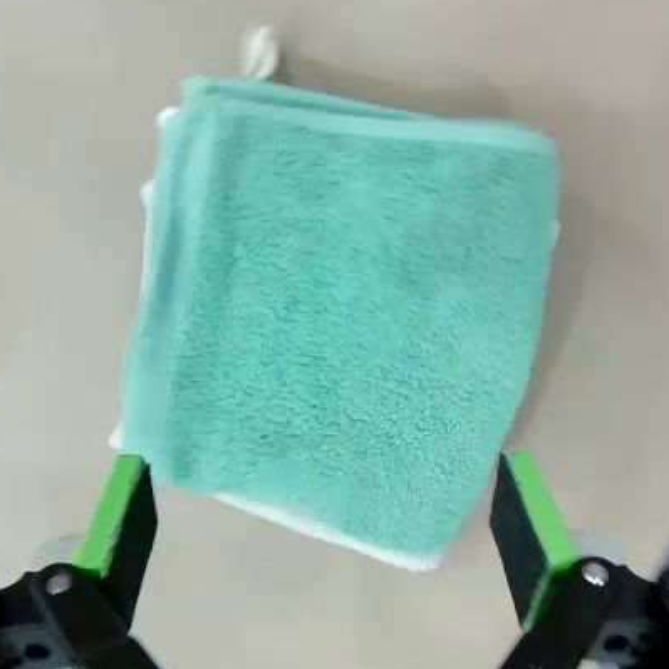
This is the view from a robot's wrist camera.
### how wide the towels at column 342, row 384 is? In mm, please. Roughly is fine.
approximately 174 millimetres

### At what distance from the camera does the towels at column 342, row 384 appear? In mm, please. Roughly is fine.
approximately 257 millimetres

